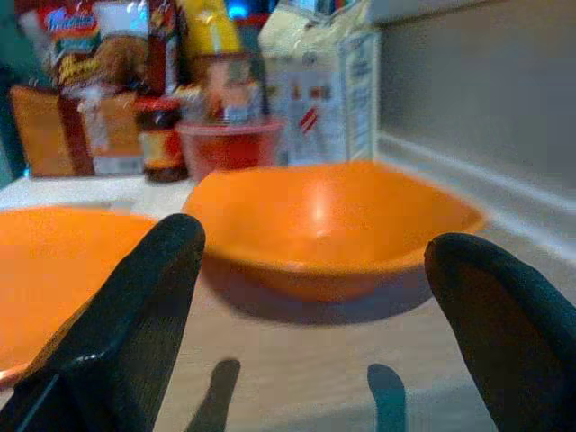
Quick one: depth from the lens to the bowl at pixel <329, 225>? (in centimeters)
31.1 cm
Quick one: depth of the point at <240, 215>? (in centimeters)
29.1 cm
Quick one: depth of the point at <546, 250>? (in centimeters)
29.2 cm
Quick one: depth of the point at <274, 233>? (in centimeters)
30.4 cm
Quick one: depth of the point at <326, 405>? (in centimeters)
16.4 cm
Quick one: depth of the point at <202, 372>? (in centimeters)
18.0 cm
